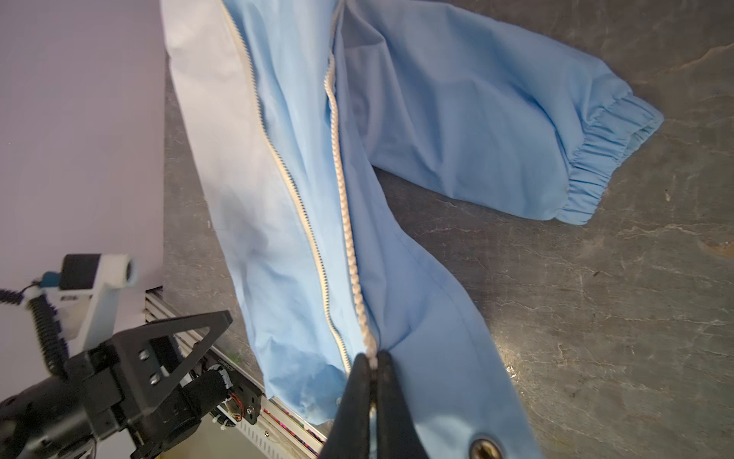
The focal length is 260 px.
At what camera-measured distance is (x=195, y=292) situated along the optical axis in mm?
538

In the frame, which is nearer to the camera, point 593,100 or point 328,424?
point 593,100

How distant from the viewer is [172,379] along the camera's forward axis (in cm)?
22.1

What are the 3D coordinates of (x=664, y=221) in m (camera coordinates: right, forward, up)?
(0.237, 0.207, 0.000)

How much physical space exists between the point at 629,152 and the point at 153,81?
2.512 ft

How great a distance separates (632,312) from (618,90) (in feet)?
0.570

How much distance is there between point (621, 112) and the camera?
202 millimetres

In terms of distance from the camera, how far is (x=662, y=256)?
0.210 metres

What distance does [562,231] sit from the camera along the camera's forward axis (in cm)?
23.8

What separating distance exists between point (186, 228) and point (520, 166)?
1.954ft

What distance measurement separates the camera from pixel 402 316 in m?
0.110

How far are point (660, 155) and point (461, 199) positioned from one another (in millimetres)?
153

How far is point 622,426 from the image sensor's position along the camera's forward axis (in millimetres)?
234

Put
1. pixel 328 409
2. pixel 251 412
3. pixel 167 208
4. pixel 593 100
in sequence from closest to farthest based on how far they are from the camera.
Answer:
1. pixel 593 100
2. pixel 328 409
3. pixel 251 412
4. pixel 167 208

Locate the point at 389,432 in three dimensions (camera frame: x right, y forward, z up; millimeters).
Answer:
(5, 60, -46)

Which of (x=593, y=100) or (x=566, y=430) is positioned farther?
(x=566, y=430)

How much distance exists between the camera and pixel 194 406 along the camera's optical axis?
1.455 ft
